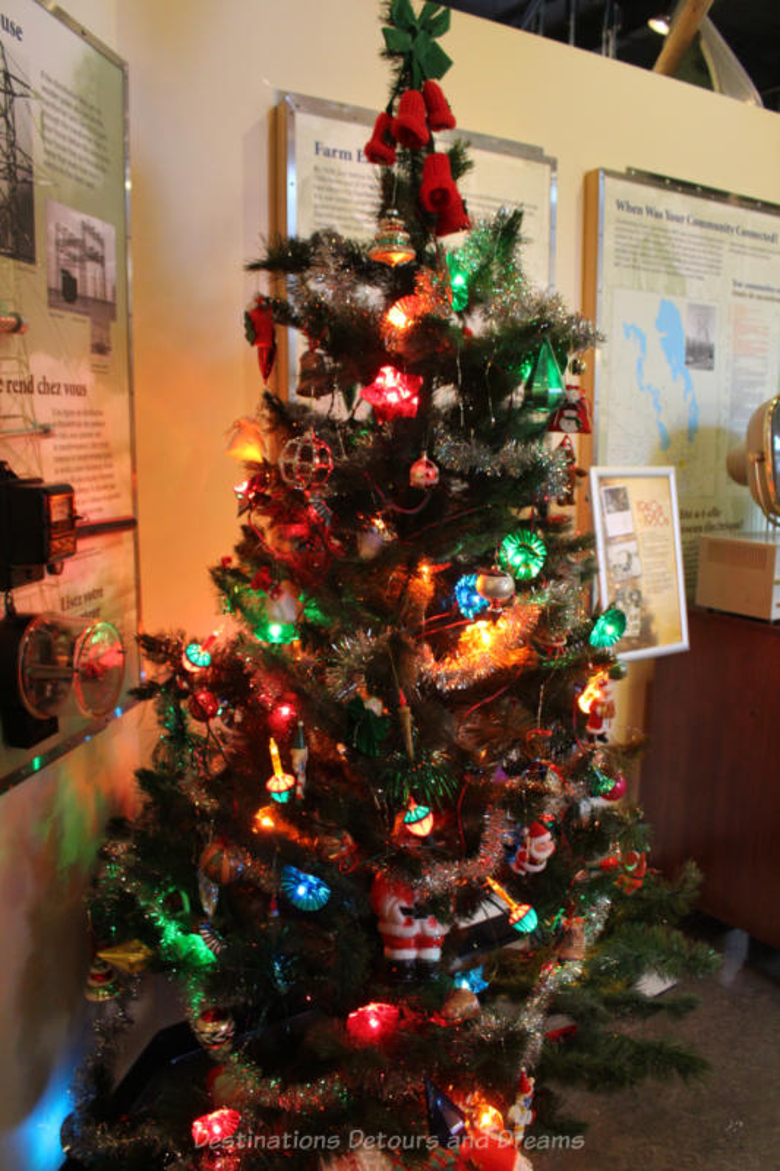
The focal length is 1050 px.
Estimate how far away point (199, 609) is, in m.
1.66
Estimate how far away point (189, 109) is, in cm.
154.9
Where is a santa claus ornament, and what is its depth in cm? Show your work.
Position in the image: (406, 927)
Endpoints: (379, 873), (428, 968)
Span in the image = sqrt((428 - 379)^2 + (968 - 873)^2) = 107 px
True span ≈ 13.0 cm
Distance from the camera = focal length * true span / span in the image = 1050 * 13.0 / 107 = 127.6 cm
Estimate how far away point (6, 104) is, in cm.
120.0
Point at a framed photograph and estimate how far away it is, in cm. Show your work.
Position in the image: (641, 556)
Endpoints: (627, 467), (656, 655)
Span in the image = sqrt((656 - 627)^2 + (655 - 467)^2) = 190 px
True span ≈ 34.3 cm
Distance from the camera = focal length * true span / span in the image = 1050 * 34.3 / 190 = 189.6 cm
